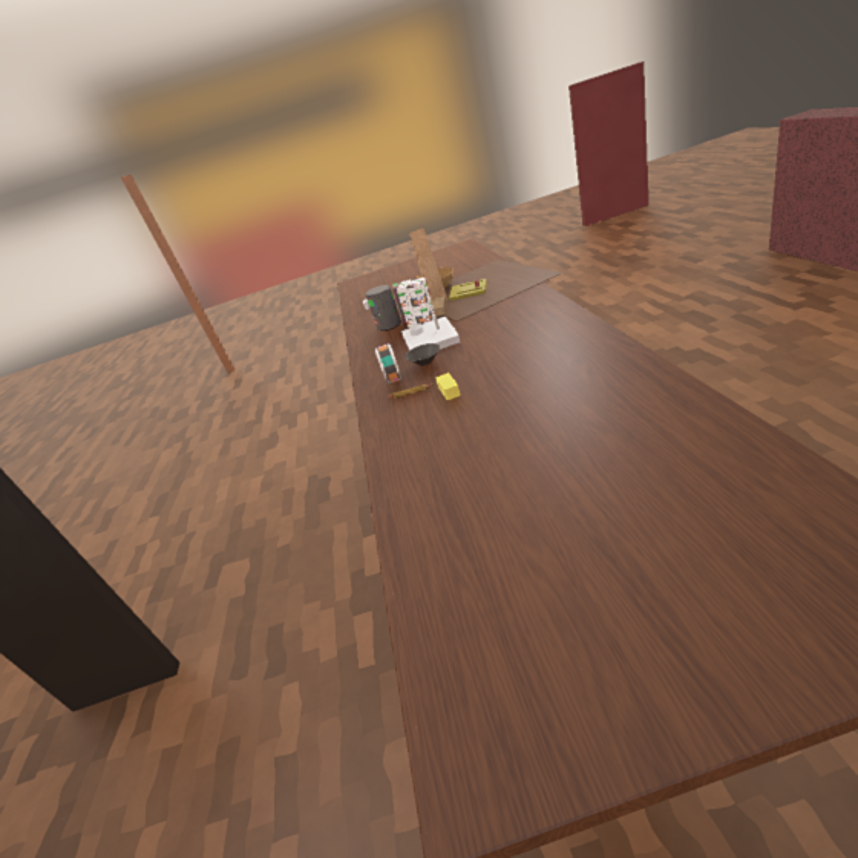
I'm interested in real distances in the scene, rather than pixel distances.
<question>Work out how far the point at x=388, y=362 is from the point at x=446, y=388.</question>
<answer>0.164 meters</answer>
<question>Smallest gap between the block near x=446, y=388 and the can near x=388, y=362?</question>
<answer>0.096 meters</answer>
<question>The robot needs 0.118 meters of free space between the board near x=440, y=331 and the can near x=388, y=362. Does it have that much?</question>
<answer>no</answer>
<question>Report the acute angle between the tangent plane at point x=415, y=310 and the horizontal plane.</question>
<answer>90°</answer>
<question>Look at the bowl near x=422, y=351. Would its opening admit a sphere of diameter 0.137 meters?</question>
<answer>no</answer>
